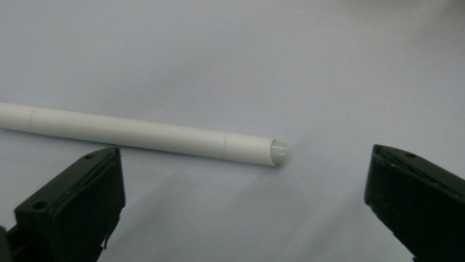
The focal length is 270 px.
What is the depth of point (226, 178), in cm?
12.5
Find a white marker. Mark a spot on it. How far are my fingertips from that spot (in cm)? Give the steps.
Where the fingertips would meet: at (239, 159), depth ≈ 11.4 cm
White marker: at (250, 149), depth ≈ 12.0 cm
Forward = object depth − fingertip depth = 12.0 − 11.4 = 0.6 cm
Right of the fingertips ≈ 0.6 cm
Down from the fingertips ≈ -0.4 cm
Straight-line distance = √(forward² + right² + down²) = √(0.6² + 0.6² + (-0.4)²) = 0.9 cm
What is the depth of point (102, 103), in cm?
14.2
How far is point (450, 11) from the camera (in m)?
0.181
